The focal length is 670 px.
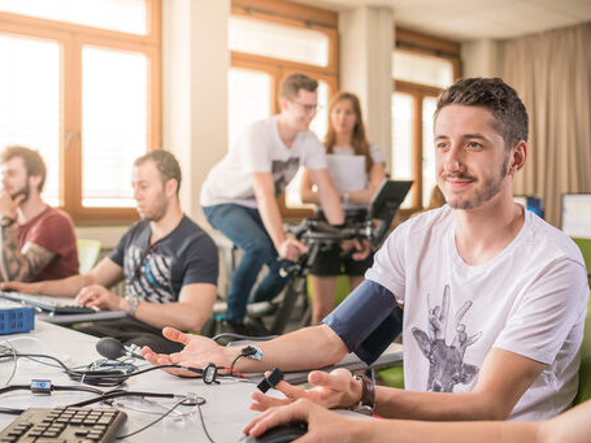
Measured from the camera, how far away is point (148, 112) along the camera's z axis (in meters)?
5.38

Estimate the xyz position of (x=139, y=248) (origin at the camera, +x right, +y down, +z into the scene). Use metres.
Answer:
(-0.62, 0.11, 2.63)

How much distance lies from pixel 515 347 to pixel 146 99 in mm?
4624

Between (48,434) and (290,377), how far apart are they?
62cm

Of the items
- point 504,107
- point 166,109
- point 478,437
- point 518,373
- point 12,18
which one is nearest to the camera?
point 478,437

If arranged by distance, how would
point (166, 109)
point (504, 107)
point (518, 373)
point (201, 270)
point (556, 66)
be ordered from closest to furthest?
point (518, 373) → point (504, 107) → point (201, 270) → point (166, 109) → point (556, 66)

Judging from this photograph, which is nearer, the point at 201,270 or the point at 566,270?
the point at 566,270

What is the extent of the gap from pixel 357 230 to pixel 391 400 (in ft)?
8.47

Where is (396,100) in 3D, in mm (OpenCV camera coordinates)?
(1062, -1274, 7246)

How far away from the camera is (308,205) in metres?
6.44

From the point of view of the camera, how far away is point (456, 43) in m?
7.93

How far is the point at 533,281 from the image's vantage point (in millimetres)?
1288

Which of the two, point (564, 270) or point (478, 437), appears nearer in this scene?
point (478, 437)

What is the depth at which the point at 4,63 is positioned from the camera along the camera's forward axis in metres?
4.59

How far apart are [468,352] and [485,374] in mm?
162

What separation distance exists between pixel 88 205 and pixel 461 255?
4073 mm

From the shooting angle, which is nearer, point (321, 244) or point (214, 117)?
point (321, 244)

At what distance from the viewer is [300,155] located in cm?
382

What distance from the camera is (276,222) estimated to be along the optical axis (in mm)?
3441

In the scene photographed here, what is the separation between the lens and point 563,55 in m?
7.50

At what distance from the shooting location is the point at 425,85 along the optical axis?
24.7 feet

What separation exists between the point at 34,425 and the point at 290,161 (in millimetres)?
2956

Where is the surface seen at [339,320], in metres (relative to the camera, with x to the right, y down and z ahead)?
(0.10, 0.22, 1.50)
